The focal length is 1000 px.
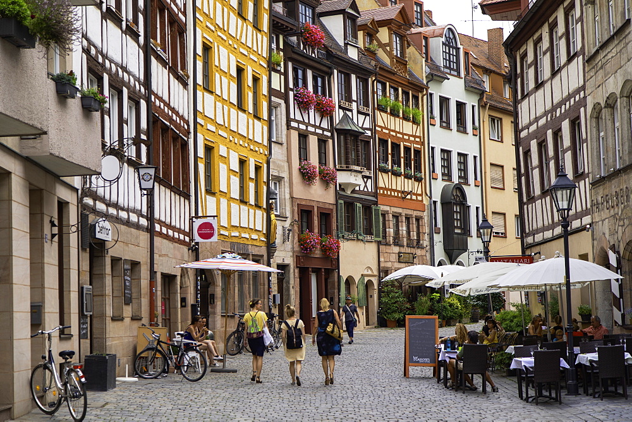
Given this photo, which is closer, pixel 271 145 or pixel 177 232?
pixel 177 232

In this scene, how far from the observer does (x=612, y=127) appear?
70.1 feet

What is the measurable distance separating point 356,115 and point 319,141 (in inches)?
152

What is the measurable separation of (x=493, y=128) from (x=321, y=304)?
40014 mm

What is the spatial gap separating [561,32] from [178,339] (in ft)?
40.5

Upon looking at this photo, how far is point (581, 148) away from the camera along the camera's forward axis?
23.6 metres

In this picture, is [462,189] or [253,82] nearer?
[253,82]

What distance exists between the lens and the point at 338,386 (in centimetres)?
1720

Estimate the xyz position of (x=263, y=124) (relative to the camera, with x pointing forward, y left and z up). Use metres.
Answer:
(34.22, 1.79, 2.98)

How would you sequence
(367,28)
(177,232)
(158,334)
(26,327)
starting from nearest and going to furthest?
(26,327)
(158,334)
(177,232)
(367,28)

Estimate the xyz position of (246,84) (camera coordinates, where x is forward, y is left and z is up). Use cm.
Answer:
(3244, 225, 410)

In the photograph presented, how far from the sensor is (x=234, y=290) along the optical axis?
3097cm

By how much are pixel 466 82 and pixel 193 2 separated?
93.5 ft

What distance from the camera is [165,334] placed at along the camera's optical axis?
19.4m

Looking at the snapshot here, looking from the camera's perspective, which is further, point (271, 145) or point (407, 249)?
point (407, 249)

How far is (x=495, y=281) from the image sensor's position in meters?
17.8

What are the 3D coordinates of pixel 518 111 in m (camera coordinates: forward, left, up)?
(29.69, -6.03, 2.96)

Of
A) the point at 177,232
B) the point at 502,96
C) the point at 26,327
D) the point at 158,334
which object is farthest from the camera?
the point at 502,96

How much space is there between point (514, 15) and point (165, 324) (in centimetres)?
1530

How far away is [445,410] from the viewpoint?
13.5 metres

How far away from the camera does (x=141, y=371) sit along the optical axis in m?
18.8

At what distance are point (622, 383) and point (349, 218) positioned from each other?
28.9 metres

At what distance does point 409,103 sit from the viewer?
4900 centimetres
